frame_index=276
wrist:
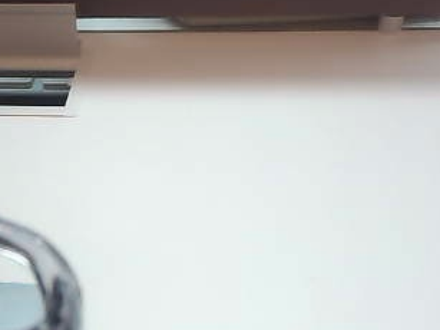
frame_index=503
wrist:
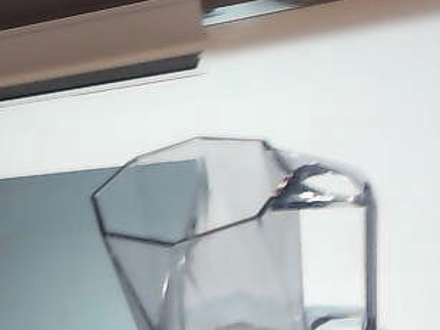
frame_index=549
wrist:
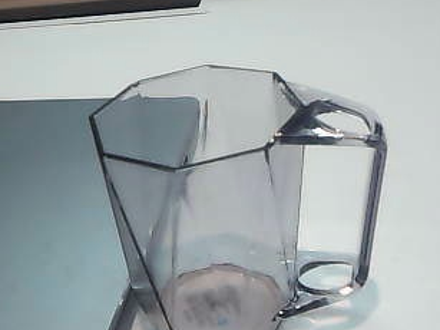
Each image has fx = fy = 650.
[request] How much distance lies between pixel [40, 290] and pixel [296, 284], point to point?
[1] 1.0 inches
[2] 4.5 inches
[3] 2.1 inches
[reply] [2]
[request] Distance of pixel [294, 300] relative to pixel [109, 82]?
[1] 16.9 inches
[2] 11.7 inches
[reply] [2]
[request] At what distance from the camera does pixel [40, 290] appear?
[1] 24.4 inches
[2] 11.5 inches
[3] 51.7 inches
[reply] [2]
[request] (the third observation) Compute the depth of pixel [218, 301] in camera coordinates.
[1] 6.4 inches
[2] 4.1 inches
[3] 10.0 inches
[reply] [3]
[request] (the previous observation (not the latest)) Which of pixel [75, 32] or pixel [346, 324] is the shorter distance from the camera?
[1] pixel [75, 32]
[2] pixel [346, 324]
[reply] [2]
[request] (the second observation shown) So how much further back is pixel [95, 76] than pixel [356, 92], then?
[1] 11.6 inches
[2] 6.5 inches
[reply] [2]
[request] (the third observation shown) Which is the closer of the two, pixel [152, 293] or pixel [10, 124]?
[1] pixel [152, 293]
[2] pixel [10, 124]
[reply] [1]
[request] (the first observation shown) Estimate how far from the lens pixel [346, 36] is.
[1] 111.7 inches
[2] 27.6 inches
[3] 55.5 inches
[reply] [2]
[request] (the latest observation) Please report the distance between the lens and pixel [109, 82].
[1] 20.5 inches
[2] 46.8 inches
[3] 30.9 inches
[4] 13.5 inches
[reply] [1]
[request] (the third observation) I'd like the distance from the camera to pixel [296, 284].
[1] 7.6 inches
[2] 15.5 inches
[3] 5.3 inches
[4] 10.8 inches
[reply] [4]
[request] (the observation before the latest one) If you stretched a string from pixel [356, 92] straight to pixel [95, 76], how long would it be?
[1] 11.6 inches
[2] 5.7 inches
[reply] [1]
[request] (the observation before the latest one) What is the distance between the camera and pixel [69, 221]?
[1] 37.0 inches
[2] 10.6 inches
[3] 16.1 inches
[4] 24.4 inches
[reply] [3]
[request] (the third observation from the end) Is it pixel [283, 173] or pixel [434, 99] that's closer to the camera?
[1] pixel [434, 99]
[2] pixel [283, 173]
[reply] [2]
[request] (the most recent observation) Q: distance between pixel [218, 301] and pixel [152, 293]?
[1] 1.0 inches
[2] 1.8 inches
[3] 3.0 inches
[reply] [1]
